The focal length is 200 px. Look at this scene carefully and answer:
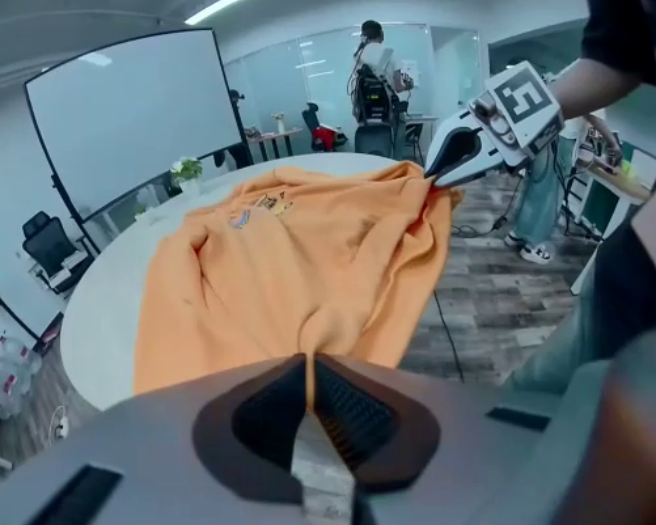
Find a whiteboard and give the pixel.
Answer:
(135, 115)

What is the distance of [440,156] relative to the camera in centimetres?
23.9

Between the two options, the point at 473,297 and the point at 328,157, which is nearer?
the point at 328,157

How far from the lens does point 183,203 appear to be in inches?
22.79

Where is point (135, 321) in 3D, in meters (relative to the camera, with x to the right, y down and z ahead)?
(-0.258, 0.083, 0.189)

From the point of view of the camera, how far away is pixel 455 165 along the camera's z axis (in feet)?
0.748

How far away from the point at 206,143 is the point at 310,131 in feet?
8.194

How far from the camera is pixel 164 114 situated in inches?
29.93

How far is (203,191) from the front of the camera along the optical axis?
64.5 centimetres

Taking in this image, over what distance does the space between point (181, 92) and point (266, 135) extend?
2051 mm

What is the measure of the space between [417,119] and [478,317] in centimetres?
243.6

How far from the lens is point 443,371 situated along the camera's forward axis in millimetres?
752

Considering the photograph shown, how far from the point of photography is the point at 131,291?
0.238 m

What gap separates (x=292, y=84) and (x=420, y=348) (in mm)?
4263

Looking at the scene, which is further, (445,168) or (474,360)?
(474,360)

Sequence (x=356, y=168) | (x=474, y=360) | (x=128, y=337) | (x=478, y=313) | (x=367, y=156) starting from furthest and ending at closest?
(x=478, y=313) > (x=474, y=360) > (x=367, y=156) > (x=356, y=168) > (x=128, y=337)

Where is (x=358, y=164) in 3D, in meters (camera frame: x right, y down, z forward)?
(0.097, -0.301, 0.570)

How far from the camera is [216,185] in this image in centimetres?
67.8
